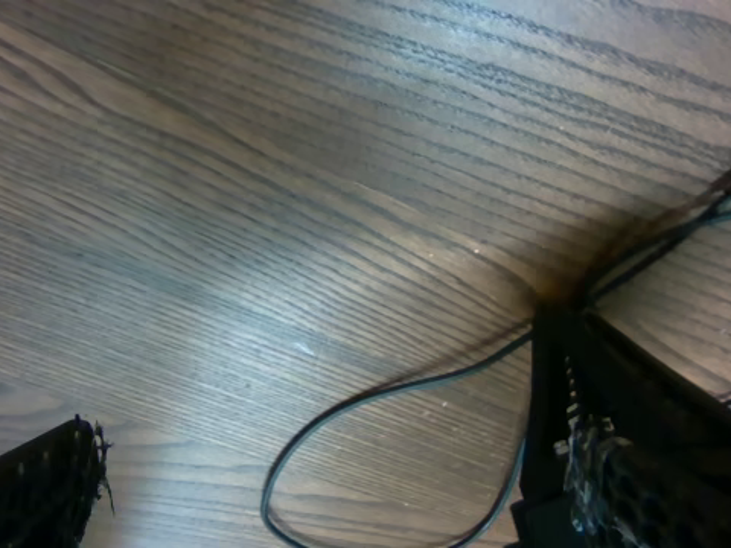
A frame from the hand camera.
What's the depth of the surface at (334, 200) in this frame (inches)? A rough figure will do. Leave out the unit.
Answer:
8
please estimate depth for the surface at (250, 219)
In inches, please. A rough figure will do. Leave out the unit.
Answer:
8
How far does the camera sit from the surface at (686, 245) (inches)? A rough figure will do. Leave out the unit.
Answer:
9
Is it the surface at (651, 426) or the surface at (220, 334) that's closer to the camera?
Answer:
surface at (651, 426)
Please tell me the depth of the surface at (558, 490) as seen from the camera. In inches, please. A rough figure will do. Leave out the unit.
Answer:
7
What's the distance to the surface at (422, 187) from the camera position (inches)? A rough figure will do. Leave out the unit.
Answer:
8
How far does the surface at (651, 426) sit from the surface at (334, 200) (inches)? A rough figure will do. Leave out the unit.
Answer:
5
